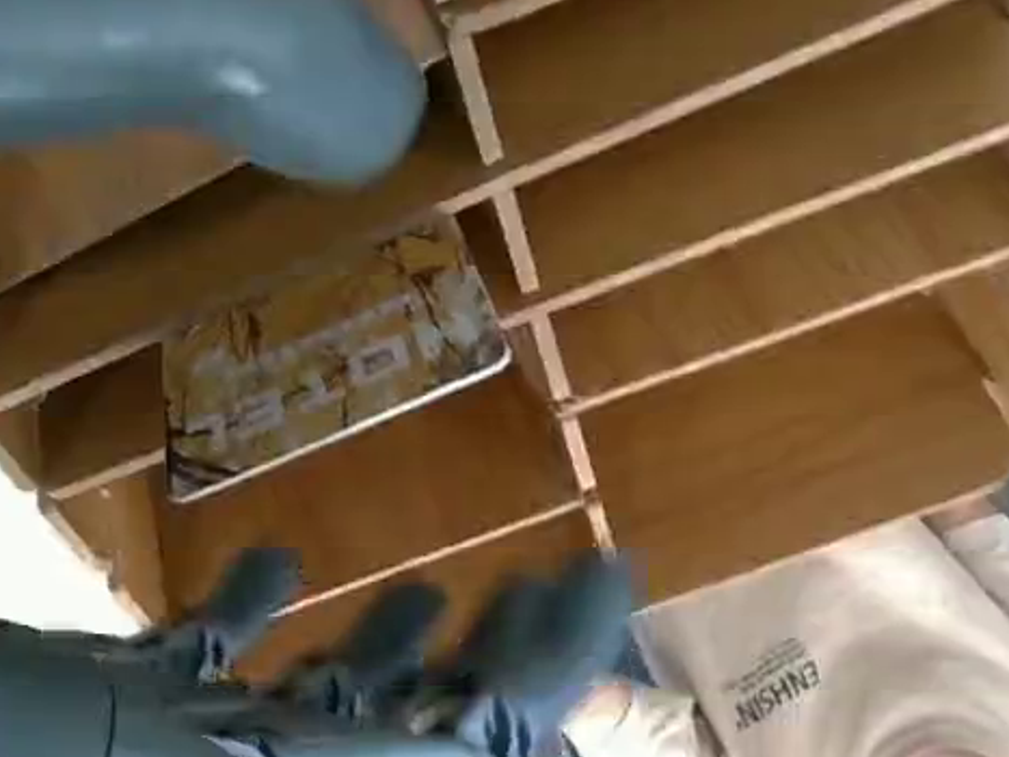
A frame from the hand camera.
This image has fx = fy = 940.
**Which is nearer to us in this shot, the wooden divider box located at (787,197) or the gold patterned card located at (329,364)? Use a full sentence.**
Between the wooden divider box located at (787,197) and the gold patterned card located at (329,364), the one that comes first in depth is the gold patterned card.

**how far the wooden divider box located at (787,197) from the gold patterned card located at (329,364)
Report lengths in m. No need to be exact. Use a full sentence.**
A string stretched from the wooden divider box located at (787,197) to the gold patterned card located at (329,364) would measure 0.09 metres.

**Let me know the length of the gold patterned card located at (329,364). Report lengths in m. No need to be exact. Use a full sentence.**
The real-world length of the gold patterned card located at (329,364) comes to approximately 0.05 metres.

